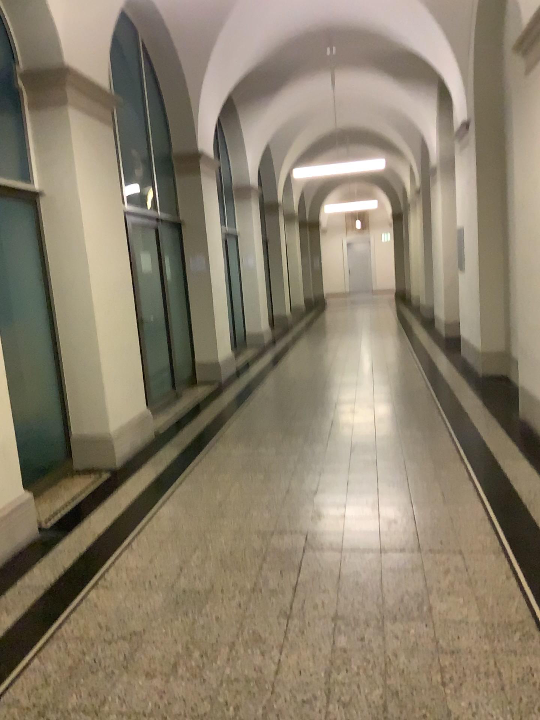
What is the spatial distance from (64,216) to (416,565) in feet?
11.5

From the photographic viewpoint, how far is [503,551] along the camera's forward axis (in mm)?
2969

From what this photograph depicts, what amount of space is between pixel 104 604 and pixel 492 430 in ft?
10.6

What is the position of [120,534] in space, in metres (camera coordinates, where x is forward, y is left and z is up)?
(3.53, 0.87, -1.07)

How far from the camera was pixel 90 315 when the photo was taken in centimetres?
471

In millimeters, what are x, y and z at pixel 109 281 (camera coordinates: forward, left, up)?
(4949, 1317, 586)

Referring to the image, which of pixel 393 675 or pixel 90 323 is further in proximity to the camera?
pixel 90 323

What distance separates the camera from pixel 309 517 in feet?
11.6

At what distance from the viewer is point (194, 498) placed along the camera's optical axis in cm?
399

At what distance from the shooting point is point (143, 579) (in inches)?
117

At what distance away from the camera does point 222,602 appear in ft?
8.93

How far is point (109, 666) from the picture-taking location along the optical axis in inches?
92.0

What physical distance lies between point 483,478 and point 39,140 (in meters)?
3.99

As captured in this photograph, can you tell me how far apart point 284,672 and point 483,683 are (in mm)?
710

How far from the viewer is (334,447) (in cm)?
477

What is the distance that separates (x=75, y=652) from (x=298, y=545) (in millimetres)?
1232

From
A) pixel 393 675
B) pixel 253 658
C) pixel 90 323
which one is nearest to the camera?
pixel 393 675

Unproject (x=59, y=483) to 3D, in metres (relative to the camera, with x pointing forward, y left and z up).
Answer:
(4.45, 1.56, -0.98)

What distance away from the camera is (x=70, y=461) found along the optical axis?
4.80 metres

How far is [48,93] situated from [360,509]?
3.71m

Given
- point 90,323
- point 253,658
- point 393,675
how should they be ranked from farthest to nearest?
1. point 90,323
2. point 253,658
3. point 393,675

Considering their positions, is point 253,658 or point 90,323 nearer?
point 253,658

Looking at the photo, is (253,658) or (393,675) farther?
(253,658)
